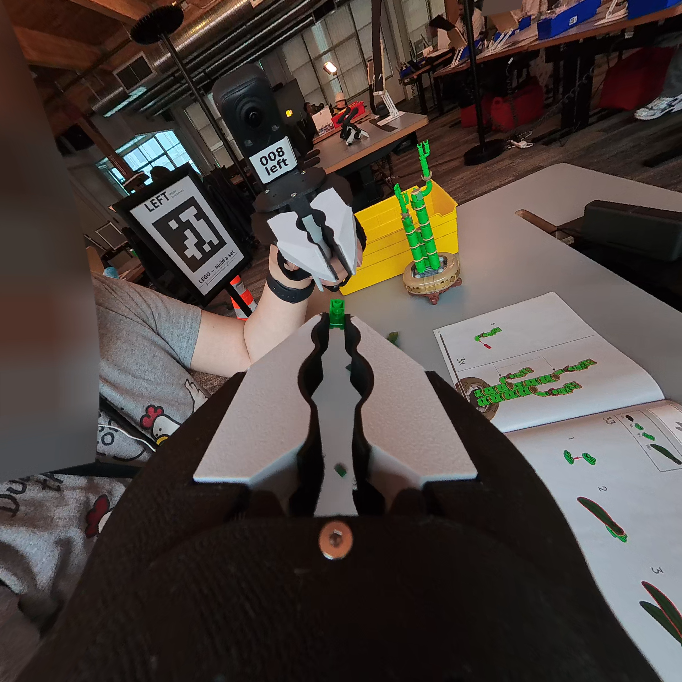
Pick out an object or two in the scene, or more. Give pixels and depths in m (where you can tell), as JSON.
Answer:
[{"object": "open instruction booklet", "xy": [553, 369], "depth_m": 0.336}, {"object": "part-built green bamboo model", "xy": [424, 236], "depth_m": 0.462}, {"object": "black box", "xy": [634, 228], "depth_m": 0.391}, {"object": "grey table", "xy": [517, 265], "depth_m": 0.496}, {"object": "yellow bin", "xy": [384, 236]}]

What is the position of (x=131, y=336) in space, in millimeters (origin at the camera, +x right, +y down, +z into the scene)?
(-288, -7, 394)

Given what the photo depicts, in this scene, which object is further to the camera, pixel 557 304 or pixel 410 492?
pixel 557 304

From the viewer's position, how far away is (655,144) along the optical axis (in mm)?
1826

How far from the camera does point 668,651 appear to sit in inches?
7.13

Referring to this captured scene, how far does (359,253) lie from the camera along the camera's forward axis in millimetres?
259

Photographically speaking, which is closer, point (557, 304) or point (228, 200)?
point (557, 304)

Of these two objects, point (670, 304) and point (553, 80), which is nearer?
point (670, 304)

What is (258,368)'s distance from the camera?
9.7cm

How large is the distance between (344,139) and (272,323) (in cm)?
218.6

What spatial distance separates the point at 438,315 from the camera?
0.489m

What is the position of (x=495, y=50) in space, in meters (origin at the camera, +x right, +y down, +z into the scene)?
(1.377, -2.581, 2.546)

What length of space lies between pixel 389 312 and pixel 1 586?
1.796 feet

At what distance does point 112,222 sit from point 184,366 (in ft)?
16.959

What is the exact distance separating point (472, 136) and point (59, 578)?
15.239ft

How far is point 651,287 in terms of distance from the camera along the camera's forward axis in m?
0.371

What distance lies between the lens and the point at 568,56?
6.414ft

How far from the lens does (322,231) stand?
0.891ft
